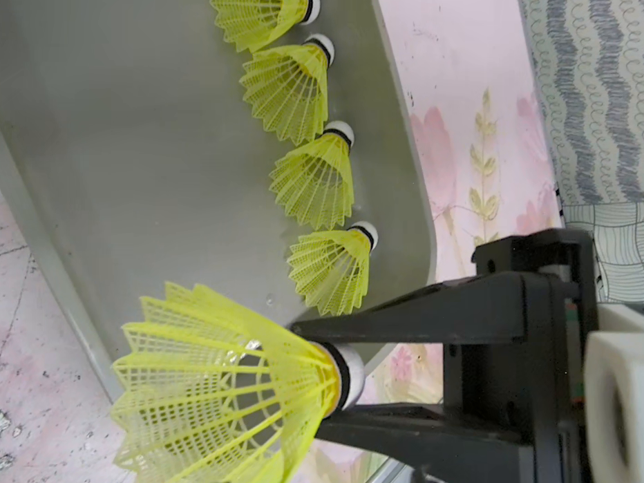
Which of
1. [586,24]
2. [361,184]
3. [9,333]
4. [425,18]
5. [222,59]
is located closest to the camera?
[9,333]

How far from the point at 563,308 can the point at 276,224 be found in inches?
8.92

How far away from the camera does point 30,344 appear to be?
9.86 inches

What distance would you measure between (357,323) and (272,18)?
25.8cm

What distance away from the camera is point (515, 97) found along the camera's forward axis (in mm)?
571

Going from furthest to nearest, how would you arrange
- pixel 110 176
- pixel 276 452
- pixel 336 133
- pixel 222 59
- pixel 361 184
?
1. pixel 361 184
2. pixel 336 133
3. pixel 222 59
4. pixel 110 176
5. pixel 276 452

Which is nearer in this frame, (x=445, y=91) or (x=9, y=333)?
(x=9, y=333)

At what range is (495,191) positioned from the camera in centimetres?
54.1

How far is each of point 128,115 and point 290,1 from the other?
0.402 ft

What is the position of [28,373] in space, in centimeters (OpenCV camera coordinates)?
(-15.8, 6.7, 25.0)

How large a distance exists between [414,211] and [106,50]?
0.23 metres

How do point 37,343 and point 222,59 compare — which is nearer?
point 37,343

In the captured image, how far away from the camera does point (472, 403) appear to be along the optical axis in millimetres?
192

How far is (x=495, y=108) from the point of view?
0.54 metres

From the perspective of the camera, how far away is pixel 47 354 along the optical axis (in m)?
0.26

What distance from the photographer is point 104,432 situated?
10.76 inches

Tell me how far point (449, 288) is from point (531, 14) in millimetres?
638

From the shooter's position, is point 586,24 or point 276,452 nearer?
point 276,452

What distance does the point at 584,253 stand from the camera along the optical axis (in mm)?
161

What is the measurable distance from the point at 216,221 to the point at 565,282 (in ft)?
0.74

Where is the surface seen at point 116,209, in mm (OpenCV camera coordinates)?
(-122, -18, 276)

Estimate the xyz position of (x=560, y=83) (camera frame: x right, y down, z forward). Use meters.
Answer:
(0.338, -0.208, 0.661)

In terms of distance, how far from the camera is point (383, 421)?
0.15m
